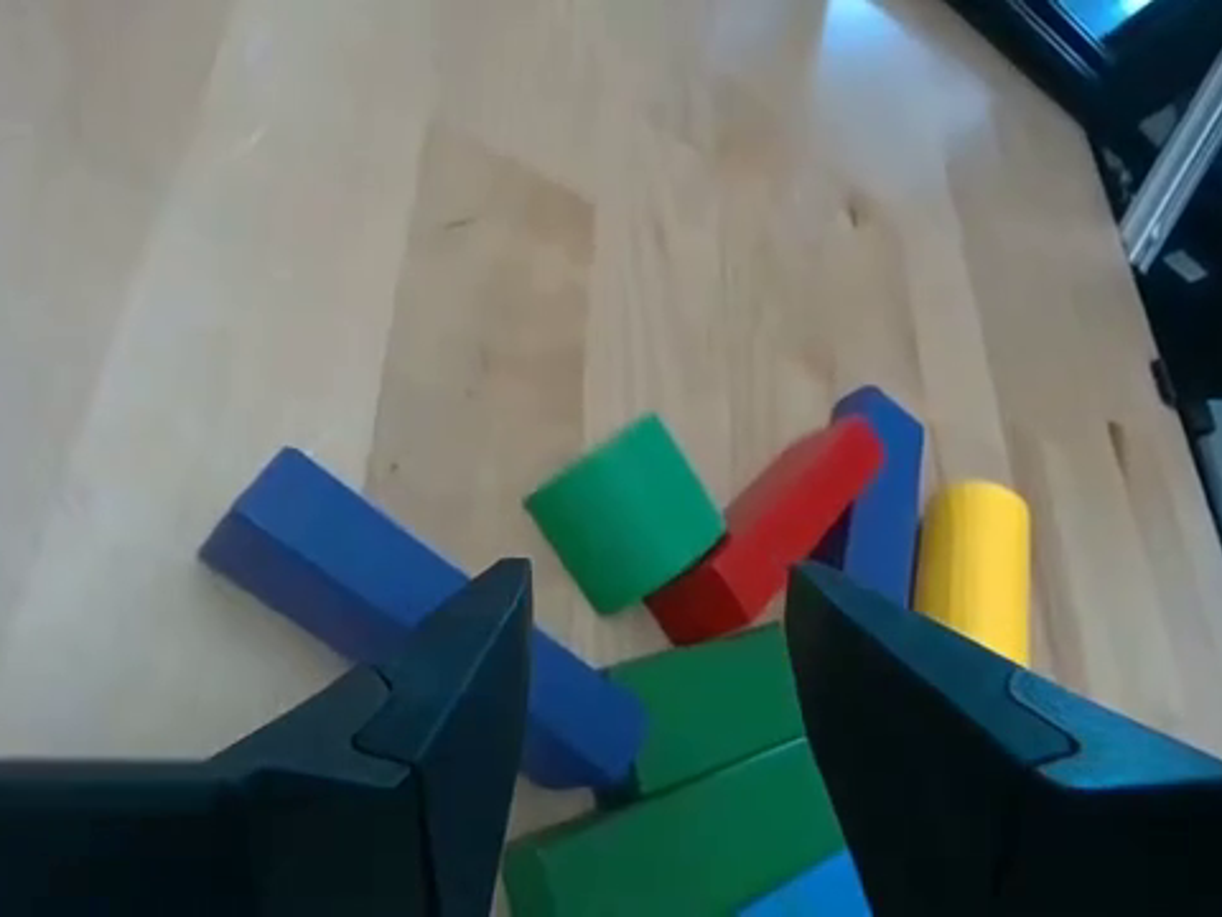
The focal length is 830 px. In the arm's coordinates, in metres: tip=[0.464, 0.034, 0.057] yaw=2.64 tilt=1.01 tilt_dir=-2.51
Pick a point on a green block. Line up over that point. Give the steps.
Green block: at (625, 513)
Spot straight below the gripper: (468, 699)
Gap right in the picture ~ 0.023 m
Gap up in the picture ~ 0.037 m
Picture right, in the arm's axes = (cos(yaw), sin(yaw)) = (cos(2.64), sin(2.64)) = (-0.877, 0.481)
Picture up, in the arm's axes = (-sin(yaw), cos(yaw)) = (-0.481, -0.877)
Move = gap right * picture right + gap up * picture up = 0.023 * (-0.877, 0.481) + 0.037 * (-0.481, -0.877) = (-0.038, -0.021) m
Target = tip + move = (0.464, 0.034) + (-0.038, -0.021) = (0.426, 0.013) m
Distance to move = sqrt((-0.038)**2 + (-0.021)**2) = 0.043 m
Lined up before the move (within 0.02 m)? 0.043 >= 0.02, so no
